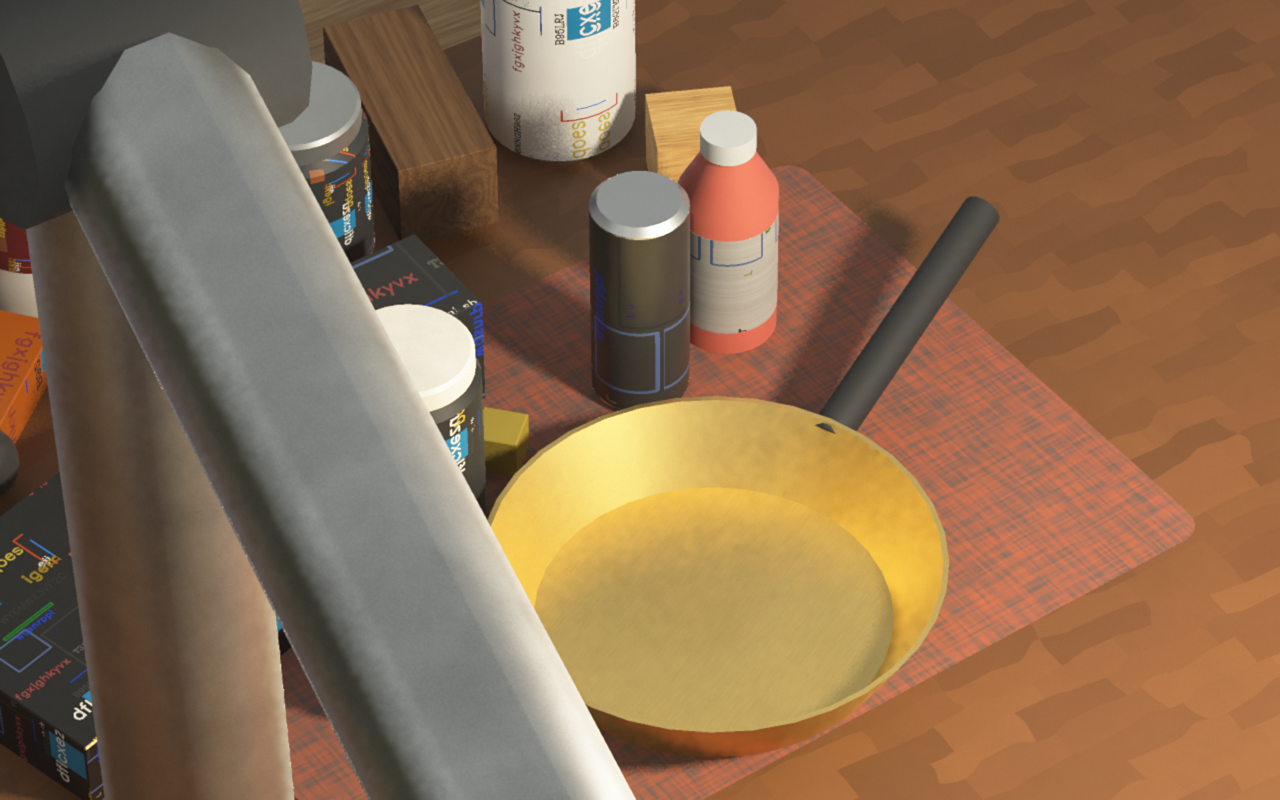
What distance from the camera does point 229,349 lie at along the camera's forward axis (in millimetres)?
1814

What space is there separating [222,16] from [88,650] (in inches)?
13.76

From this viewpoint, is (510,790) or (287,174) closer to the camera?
(510,790)

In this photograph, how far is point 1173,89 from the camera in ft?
9.54

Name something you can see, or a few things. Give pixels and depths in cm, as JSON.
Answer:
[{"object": "block", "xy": [417, 125], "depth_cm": 280.3}, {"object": "can", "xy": [639, 289], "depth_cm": 264.8}]

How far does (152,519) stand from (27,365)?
0.68 meters

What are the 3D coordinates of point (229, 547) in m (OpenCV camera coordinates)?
(-0.169, 0.061, 2.070)

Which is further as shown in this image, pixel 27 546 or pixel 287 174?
pixel 27 546

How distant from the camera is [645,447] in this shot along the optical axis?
104.69 inches

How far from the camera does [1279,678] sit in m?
2.57

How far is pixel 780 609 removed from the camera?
2.60 metres

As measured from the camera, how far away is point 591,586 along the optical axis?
261.7 centimetres

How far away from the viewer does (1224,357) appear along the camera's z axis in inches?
108.10

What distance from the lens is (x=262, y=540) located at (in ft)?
5.88

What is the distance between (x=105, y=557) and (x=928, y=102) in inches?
37.36

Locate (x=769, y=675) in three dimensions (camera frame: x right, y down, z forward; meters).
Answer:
(0.066, 0.140, 2.571)

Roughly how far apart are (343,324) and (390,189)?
3.240 ft
